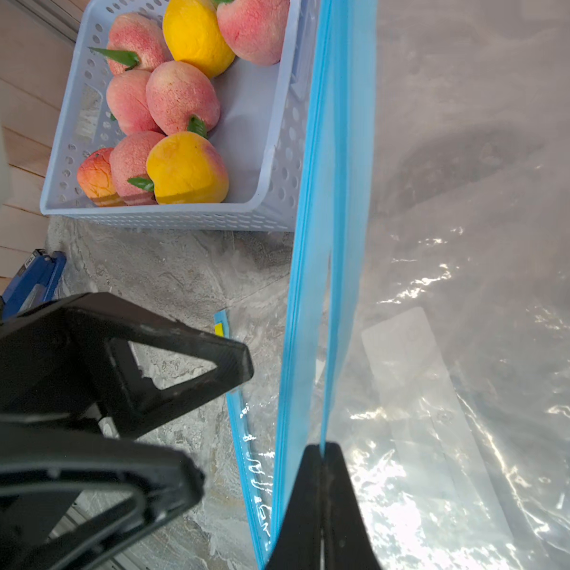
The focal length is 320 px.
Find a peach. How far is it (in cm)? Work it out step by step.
Position in the image: (180, 88)
Edges: (146, 100), (215, 93)
Size in pixels = √((215 − 146)² + (100 − 93)²) = 69 px
True size ≈ 6.8 cm
Depth = focal length × true size ÷ size in pixels = 320 × 6.8 ÷ 69 = 31.5 cm
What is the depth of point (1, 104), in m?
0.540
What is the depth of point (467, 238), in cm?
22.4
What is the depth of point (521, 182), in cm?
21.2
